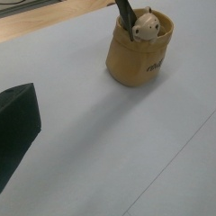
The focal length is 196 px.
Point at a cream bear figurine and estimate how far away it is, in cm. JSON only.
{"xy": [146, 28], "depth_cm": 20.3}
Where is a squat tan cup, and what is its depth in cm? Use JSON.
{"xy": [138, 56], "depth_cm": 23.8}
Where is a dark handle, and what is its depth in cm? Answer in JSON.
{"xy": [126, 15], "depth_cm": 20.1}
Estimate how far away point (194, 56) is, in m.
0.35
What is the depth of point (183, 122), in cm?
25.6
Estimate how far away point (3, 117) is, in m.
0.06
